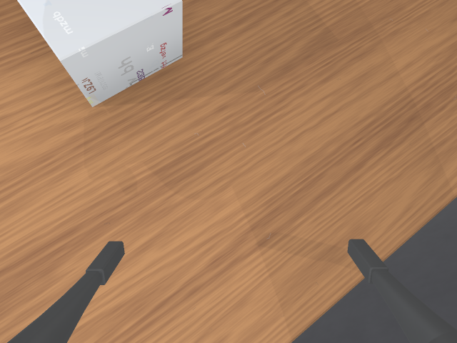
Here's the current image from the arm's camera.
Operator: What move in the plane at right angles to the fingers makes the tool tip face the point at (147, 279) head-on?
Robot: To point right at the point at (147, 279), I need to shift 5.3 cm to the left and 3.8 cm down.
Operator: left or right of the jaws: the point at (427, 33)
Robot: The point at (427, 33) lies to the gripper's right.
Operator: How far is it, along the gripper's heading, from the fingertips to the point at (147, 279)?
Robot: The approach depth from the fingertips to the point at (147, 279) is about 2.6 cm.
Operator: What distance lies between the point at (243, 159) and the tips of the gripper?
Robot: The separation between the fingertips and the point at (243, 159) measures 7.7 cm.
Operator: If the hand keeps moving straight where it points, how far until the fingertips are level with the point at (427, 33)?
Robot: Looking down the gripper's axis, the fingertips are behind the point at (427, 33) by 15.4 cm.
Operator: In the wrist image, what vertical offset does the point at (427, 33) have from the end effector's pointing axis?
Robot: The gripper's vertical error to the point at (427, 33), expressed in its own frame, is 11.6 cm up.
